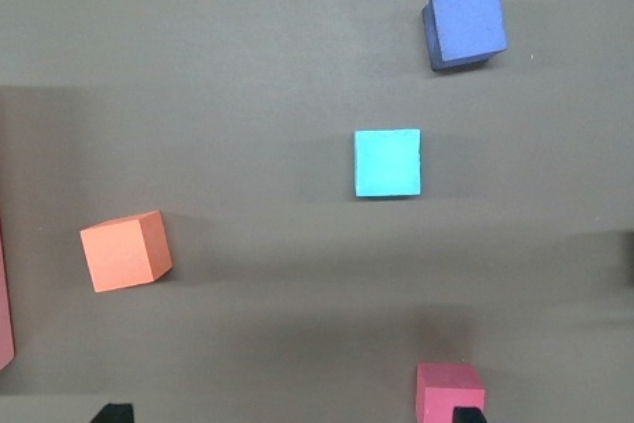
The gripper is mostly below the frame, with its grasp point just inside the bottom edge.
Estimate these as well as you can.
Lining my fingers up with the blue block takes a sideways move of 6.2 centimeters right.
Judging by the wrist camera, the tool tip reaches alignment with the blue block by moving up.
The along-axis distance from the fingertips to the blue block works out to 34.1 centimeters.
